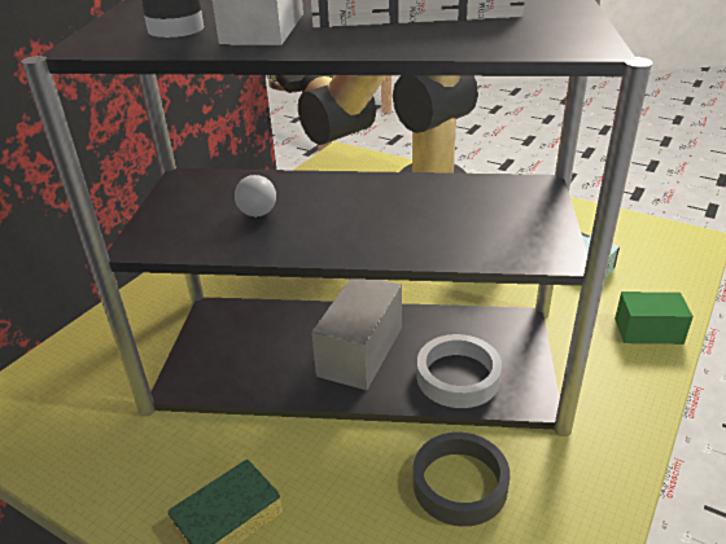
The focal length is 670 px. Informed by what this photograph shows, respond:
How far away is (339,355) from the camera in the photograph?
75.2 cm

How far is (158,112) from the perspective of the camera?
2.498ft

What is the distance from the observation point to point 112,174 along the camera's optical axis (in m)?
1.10

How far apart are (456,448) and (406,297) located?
27.4 cm

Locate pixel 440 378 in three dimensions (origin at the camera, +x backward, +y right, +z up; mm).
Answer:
(-778, 90, -124)

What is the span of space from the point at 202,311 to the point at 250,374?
0.15 m

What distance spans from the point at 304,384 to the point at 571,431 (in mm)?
301

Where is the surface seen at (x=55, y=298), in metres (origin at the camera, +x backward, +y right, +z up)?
(-1.078, -0.489, -0.043)

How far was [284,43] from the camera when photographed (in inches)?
21.74

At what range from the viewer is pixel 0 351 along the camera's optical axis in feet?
3.35

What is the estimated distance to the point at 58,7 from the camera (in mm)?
945

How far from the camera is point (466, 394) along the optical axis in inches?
28.65

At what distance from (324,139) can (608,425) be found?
2.120 feet

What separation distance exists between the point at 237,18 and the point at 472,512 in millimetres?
478

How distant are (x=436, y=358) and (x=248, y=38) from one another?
429 mm

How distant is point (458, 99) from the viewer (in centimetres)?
102.9

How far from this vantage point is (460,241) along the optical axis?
65.8 centimetres

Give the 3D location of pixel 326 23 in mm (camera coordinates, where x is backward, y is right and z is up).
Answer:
(-584, -32, 215)
